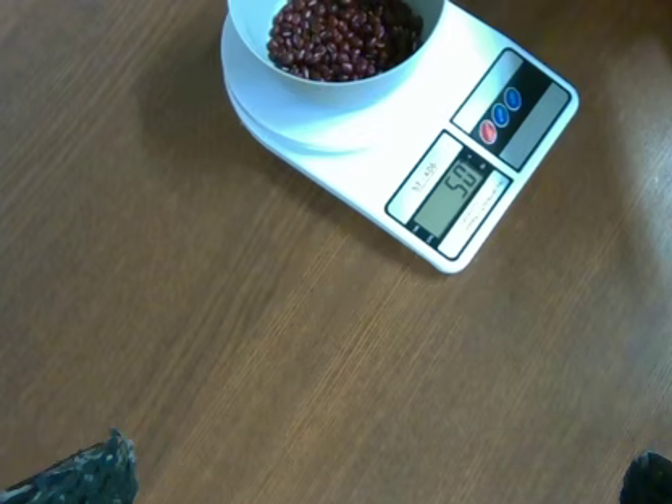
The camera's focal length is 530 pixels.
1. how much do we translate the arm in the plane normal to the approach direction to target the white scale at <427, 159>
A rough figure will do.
1 in right / 0 in up
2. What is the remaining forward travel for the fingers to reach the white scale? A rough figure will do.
about 10 in
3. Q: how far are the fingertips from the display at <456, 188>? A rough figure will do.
about 10 in
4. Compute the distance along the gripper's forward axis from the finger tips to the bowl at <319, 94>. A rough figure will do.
about 9 in
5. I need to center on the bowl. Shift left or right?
left
